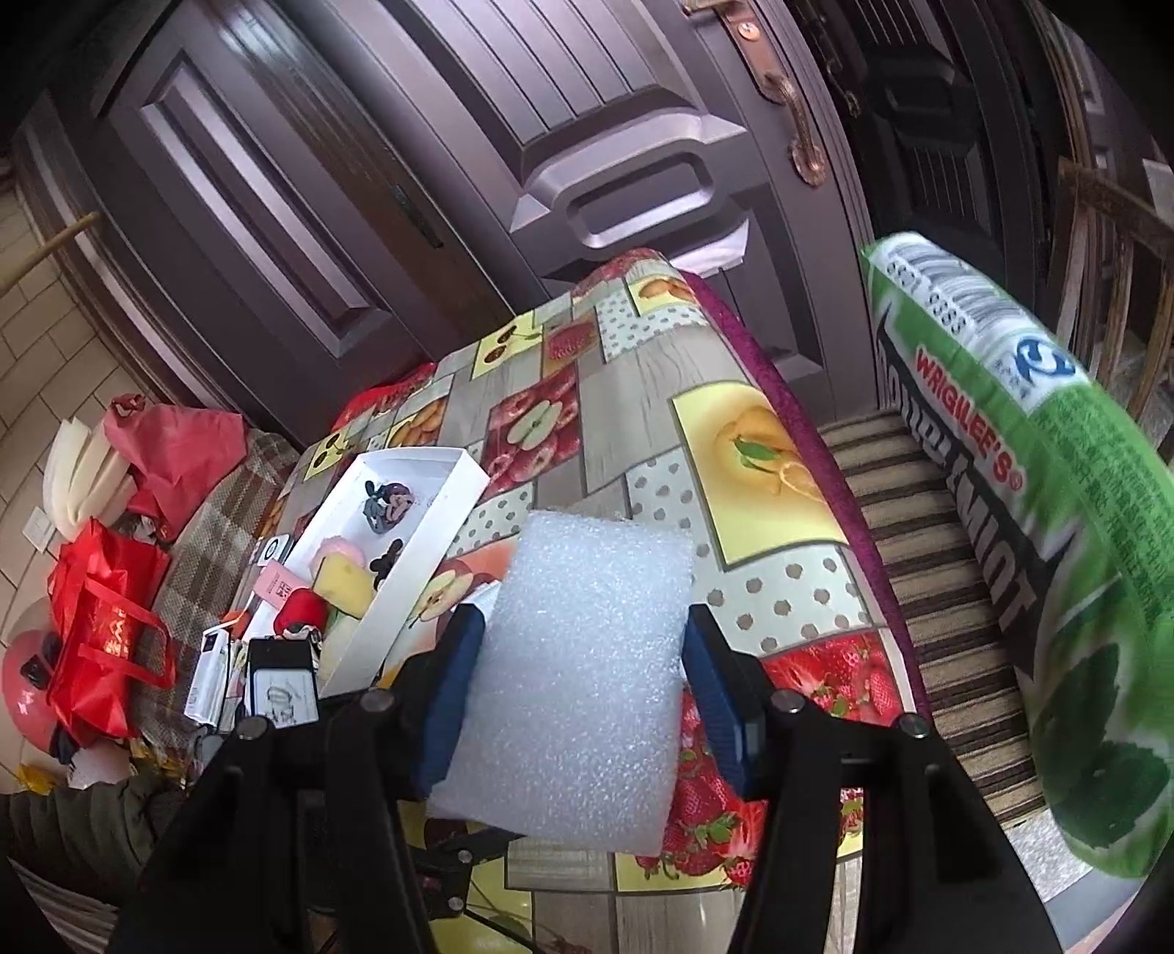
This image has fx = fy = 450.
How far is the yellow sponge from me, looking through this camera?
36.5 cm
